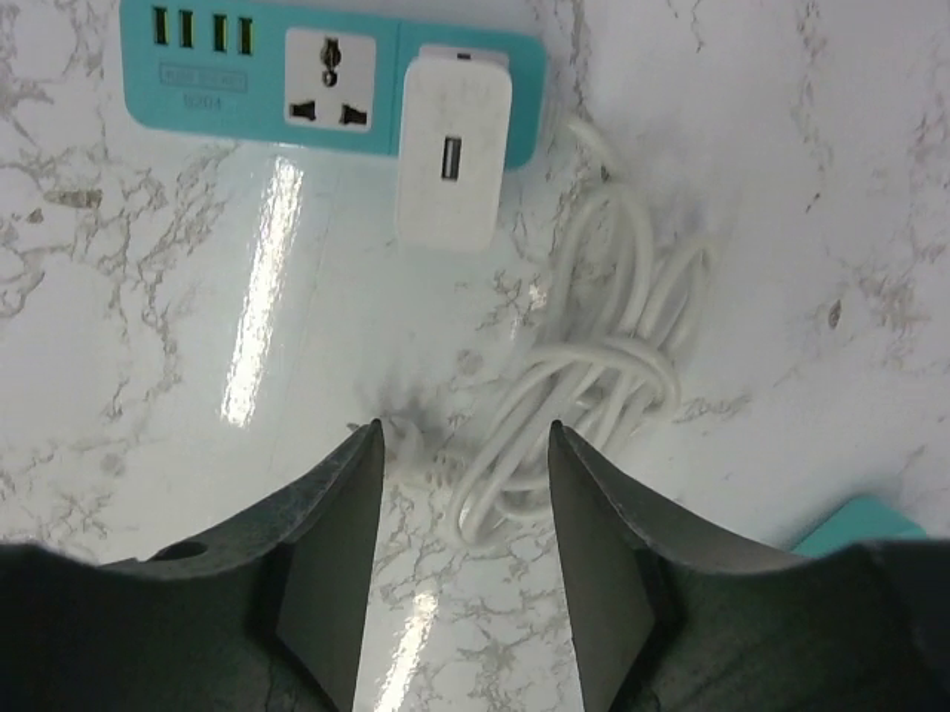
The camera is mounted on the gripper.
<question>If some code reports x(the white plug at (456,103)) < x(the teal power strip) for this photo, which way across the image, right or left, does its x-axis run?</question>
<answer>left</answer>
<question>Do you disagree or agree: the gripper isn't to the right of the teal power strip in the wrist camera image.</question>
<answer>disagree</answer>
